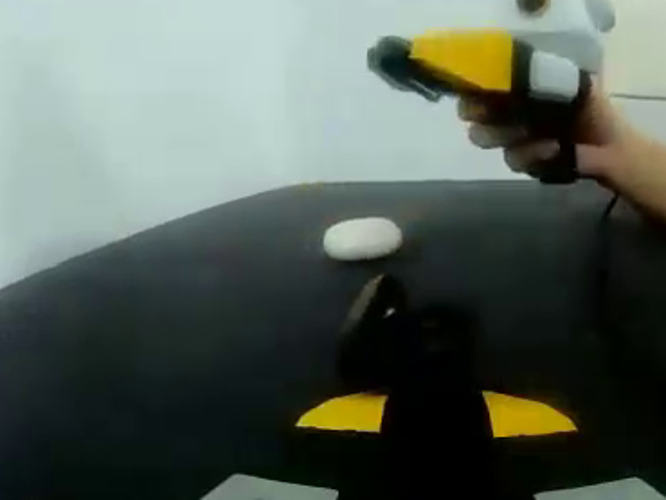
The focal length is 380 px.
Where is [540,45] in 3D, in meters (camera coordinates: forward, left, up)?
(0.186, -0.123, 0.128)

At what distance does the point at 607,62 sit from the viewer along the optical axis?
432 mm

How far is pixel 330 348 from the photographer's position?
0.187m

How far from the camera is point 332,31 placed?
68.2cm

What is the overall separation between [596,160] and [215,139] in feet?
2.045

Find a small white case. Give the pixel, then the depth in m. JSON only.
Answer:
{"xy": [362, 240], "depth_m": 0.296}

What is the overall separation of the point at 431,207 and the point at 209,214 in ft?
1.194

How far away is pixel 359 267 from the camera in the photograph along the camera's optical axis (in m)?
0.291

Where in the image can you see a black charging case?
[389, 330]

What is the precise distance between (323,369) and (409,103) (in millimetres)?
592

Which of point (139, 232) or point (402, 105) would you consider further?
point (402, 105)

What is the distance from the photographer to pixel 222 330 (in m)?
0.220

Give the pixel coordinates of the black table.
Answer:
(119, 369)

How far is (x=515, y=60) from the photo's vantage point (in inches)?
5.32

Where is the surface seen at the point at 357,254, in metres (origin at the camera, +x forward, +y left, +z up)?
(0.295, -0.019, -0.003)

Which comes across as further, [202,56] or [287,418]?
[202,56]

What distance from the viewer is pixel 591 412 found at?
0.104 m

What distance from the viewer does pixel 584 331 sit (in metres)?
0.152

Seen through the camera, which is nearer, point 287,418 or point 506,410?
point 506,410
